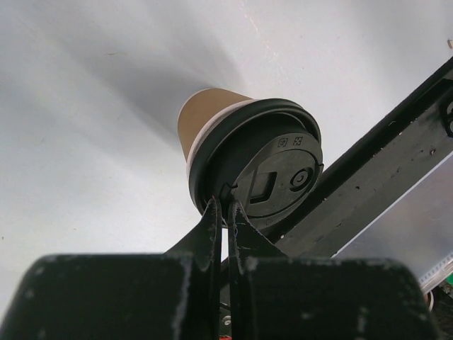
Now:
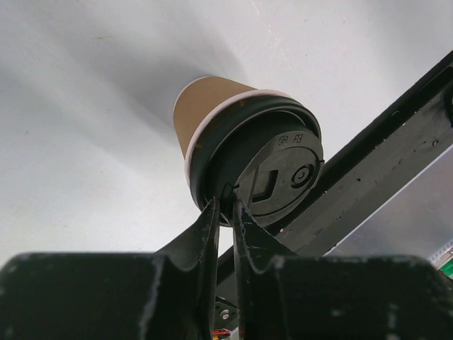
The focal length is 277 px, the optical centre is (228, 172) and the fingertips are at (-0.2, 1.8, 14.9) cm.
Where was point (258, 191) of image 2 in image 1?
[257, 193]
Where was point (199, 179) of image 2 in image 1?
[197, 179]
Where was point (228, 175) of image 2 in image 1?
[227, 175]
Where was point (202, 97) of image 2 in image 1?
[204, 107]
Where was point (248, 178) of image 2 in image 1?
[246, 178]
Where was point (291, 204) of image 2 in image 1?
[290, 207]
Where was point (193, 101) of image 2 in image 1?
[196, 111]
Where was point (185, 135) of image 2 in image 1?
[187, 141]
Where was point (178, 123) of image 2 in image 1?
[182, 130]
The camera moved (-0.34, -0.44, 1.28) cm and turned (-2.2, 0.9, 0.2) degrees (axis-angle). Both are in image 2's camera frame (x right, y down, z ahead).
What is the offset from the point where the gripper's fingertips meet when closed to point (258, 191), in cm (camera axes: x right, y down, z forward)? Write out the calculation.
Match in image 1: (257, 193)
Lens distortion: small
With the camera's turn undone = (257, 193) rotated by (2.2, -0.9, -0.2) degrees = (253, 182)
Disparity in y = 182 − 191 = -9 px, too small to triangulate
Estimated depth ≈ 16.1 cm
Right of the camera = (x − centre x) × depth / focal length = (258 − 228) × 16.1 / 277 = 1.7 cm
Down from the camera = (y − centre y) × depth / focal length = (191 − 172) × 16.1 / 277 = 1.1 cm
From the fingertips = (right, down, depth) − fingertips = (1.7, 1.1, 16.1) − (-0.2, 1.8, 14.9) = (1.9, -0.7, 1.2) cm
Between the fingers? maybe
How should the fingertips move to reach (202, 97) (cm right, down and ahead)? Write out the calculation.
Match in image 1: (204, 107)
Lens distortion: small
With the camera's turn undone = (204, 107) rotated by (2.2, -0.9, -0.2) degrees = (199, 96)
Disparity in x = 199 − 202 = -3 px, too small to triangulate
Estimated depth ≈ 18.8 cm
Right of the camera = (x − centre x) × depth / focal length = (202 − 228) × 18.8 / 277 = -1.8 cm
Down from the camera = (y − centre y) × depth / focal length = (97 − 172) × 18.8 / 277 = -5.1 cm
From the fingertips = (right, down, depth) − fingertips = (-1.8, -5.1, 18.8) − (-0.2, 1.8, 14.9) = (-1.6, -6.9, 3.9) cm
Between the fingers? no
